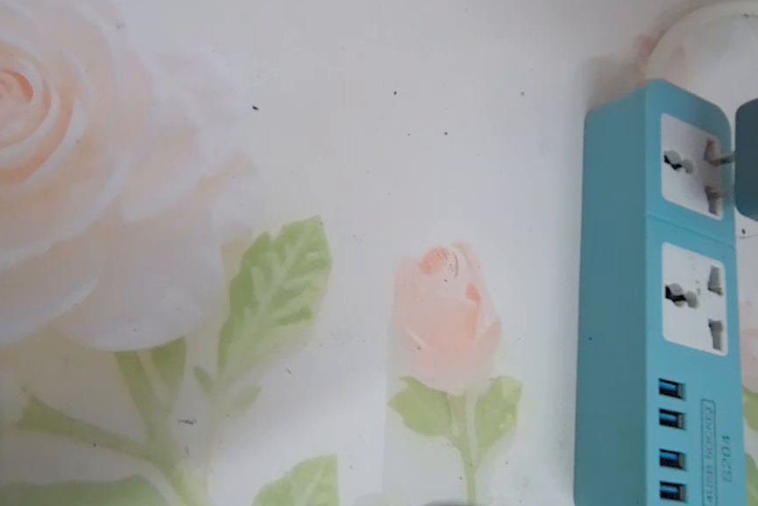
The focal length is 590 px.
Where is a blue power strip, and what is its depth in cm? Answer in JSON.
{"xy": [657, 414], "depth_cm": 19.9}
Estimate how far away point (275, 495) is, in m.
0.175
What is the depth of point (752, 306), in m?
0.277
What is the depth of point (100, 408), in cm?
16.1
